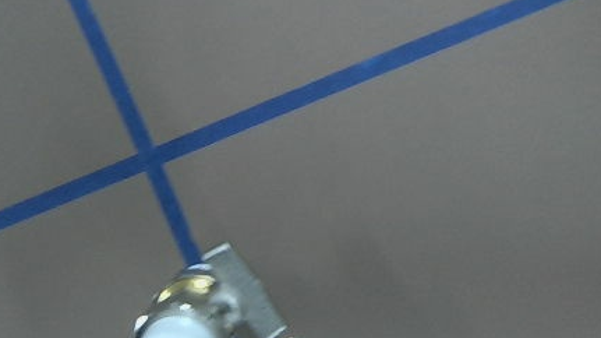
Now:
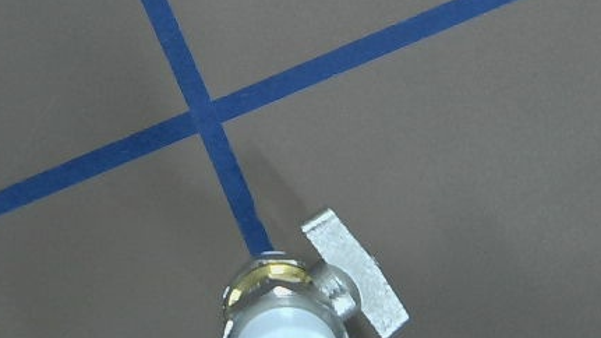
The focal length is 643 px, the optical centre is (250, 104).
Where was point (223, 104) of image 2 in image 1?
[164, 148]
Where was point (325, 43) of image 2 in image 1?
[243, 103]
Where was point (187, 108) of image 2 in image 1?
[136, 151]
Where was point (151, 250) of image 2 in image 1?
[108, 262]
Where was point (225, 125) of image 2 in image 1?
[165, 165]
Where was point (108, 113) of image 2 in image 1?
[76, 155]
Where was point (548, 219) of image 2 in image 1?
[420, 245]
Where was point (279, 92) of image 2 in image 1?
[207, 141]
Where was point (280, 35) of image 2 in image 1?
[208, 96]
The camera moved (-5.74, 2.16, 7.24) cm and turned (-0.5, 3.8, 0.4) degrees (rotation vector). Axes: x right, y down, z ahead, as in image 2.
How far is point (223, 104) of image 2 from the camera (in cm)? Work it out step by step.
In image 1: (164, 148)
Lens distortion: small
Without the rotation = (164, 148) rotated by (0.5, -3.8, -0.4) degrees = (120, 144)
Disparity in x = 120 - 223 = -103 px
Pixels from centre = 120 - 250 = -130 px
Depth = (focal length * move right - pixels from centre * move ahead) / disparity = (643 * (-5.74) - (-130) * 7.24) / (-103) = (-3690.82 - (-941.2)) / (-103) = -2749.62 / (-103) = 26.7 cm
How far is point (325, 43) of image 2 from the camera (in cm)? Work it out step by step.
In image 1: (243, 103)
Lens distortion: small
Without the rotation = (243, 103) rotated by (0.5, -3.8, -0.4) degrees = (200, 98)
Disparity in x = 200 - 325 = -125 px
Pixels from centre = 200 - 250 = -50 px
Depth = (focal length * move right - pixels from centre * move ahead) / disparity = (643 * (-5.74) - (-50) * 7.24) / (-125) = (-3690.82 - (-362)) / (-125) = -3328.82 / (-125) = 26.6 cm
